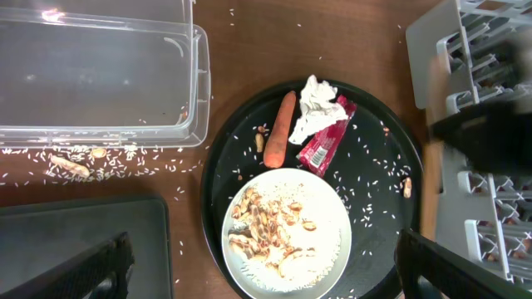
**From the camera's view, to which side is the red wrapper displaced from the gripper, left or right?**
right

**If someone looks at a mirrored copy of this photo, which side, left or right, should they search for the round black tray at (x=368, y=281)?**
left

